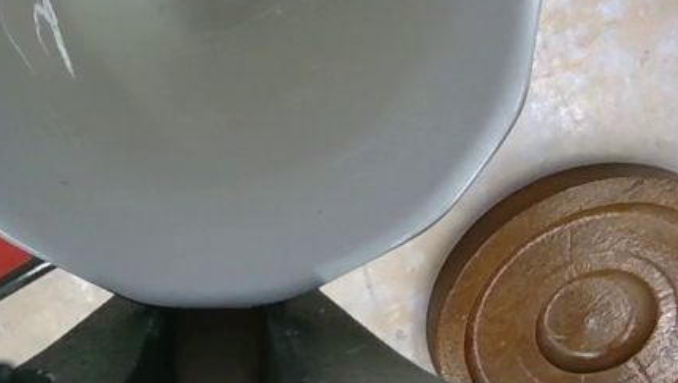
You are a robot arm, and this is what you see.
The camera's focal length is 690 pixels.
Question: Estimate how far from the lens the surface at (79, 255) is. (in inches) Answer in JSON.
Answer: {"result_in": 3.6}

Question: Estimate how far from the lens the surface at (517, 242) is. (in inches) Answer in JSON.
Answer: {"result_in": 8.9}

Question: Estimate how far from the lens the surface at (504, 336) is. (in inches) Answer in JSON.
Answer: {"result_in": 9.6}

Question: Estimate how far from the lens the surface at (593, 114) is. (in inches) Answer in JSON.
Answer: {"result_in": 8.9}

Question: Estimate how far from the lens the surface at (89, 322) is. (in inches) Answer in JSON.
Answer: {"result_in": 3.6}

